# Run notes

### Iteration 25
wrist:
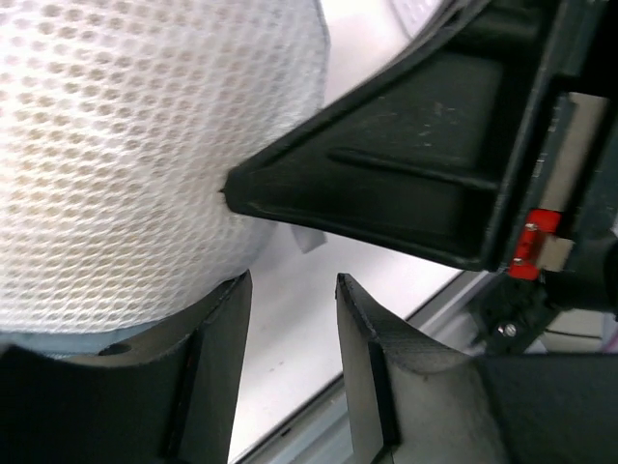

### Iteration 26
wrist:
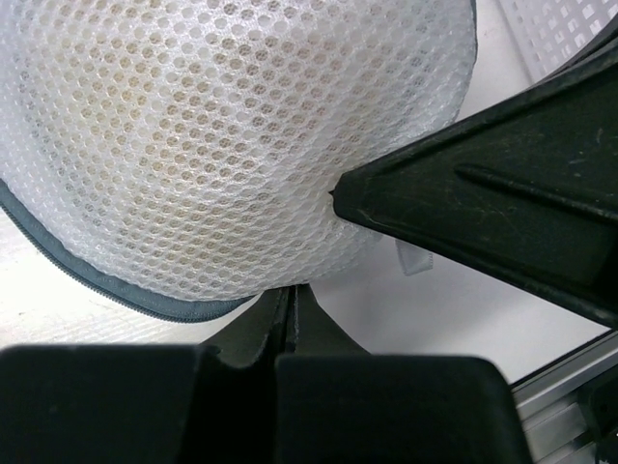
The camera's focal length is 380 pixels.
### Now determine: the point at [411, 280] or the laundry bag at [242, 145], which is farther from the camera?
point at [411, 280]

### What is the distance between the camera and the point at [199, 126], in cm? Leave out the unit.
9.9

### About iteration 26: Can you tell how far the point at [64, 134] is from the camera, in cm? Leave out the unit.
10.7

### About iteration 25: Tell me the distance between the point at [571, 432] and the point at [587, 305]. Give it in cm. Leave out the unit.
36.0

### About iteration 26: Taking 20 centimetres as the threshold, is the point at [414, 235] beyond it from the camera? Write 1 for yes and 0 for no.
0

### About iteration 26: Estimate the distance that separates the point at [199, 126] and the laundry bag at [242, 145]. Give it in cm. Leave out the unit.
1.2

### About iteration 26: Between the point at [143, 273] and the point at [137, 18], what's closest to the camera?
point at [137, 18]

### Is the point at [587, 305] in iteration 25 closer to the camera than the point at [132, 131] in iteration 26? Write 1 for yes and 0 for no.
0

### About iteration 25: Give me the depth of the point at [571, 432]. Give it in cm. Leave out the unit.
2.9

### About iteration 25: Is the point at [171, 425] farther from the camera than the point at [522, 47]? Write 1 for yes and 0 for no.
0

